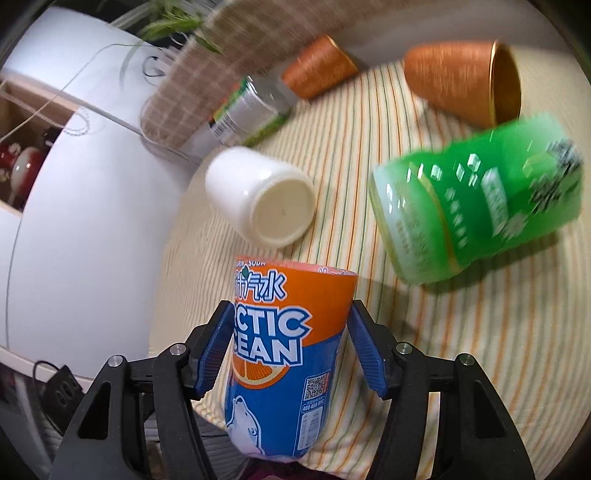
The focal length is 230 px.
Question: Which has the larger depth value, the spot at [358, 112] or the spot at [467, 171]?
(1) the spot at [358, 112]
(2) the spot at [467, 171]
Answer: 1

Question: If you stretched a string from the spot at [286, 296] straight to the spot at [407, 350], how long would it be?
(1) 2.4 cm
(2) 5.1 cm
(3) 23.3 cm
(4) 10.9 cm
Answer: 2

Question: What depth would a depth sensor at the camera report for the spot at [170, 72]?
(1) 10.8 cm
(2) 17.0 cm
(3) 26.7 cm
Answer: 3

Question: Which is nearer to us in this shot, the spot at [407, 350] or the spot at [190, 274]?
(1) the spot at [407, 350]
(2) the spot at [190, 274]
Answer: 1

Question: Tell me whether the spot at [247, 81] is closer to the camera than the spot at [286, 296].
(1) No
(2) Yes
Answer: 1

Question: Not the pixel distance, the real one: how far is the spot at [358, 112] from the spot at [190, 274]?
(1) 66.4 cm
(2) 30.3 cm
Answer: 2

